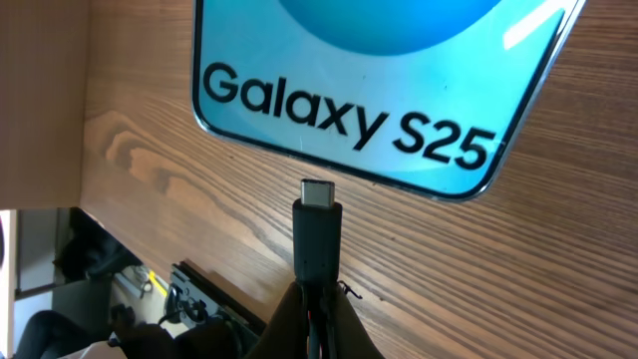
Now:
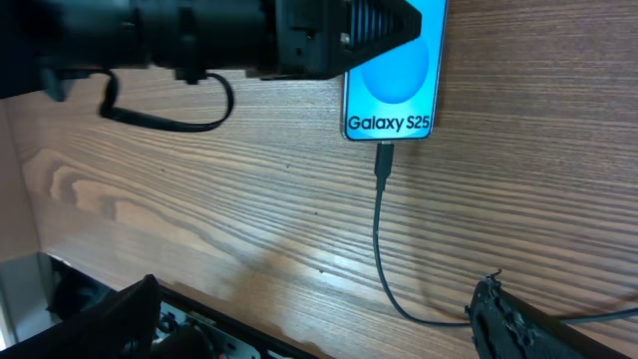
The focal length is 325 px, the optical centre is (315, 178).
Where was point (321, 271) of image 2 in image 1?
[381, 299]
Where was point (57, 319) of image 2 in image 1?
[60, 275]
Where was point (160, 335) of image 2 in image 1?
[187, 322]
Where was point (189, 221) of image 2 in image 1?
[246, 215]
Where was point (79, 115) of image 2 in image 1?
[159, 86]
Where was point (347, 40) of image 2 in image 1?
moved
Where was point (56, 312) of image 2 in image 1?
[61, 268]
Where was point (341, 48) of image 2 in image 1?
moved
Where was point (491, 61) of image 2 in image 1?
out of view
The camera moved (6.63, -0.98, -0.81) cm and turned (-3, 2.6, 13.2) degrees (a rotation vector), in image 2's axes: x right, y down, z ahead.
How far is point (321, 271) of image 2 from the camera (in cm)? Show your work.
Same point in image 1: (381, 299)
Lens distortion: small
With the camera's turn undone = (381, 299) rotated by (3, -2.6, -13.2) degrees = (388, 263)
Disparity in x = 388 - 321 = 67 px
Pixels from centre = 388 - 315 = 73 px
Depth = (focal length * move right - pixels from centre * move ahead) / disparity = (325 * 6.63 - 73 * (-0.81)) / 67 = (2154.75 - (-59.13)) / 67 = 2213.88 / 67 = 33.0 cm
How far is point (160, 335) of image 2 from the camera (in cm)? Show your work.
Same point in image 1: (187, 322)
Lens distortion: small
With the camera's turn undone = (187, 322) rotated by (3, -2.6, -13.2) degrees = (207, 331)
Disparity in x = 207 - 160 = 47 px
Pixels from centre = 207 - 315 = -108 px
Depth = (focal length * move right - pixels from centre * move ahead) / disparity = (325 * 6.63 - (-108) * (-0.81)) / 47 = (2154.75 - 87.48) / 47 = 2067.27 / 47 = 44.0 cm
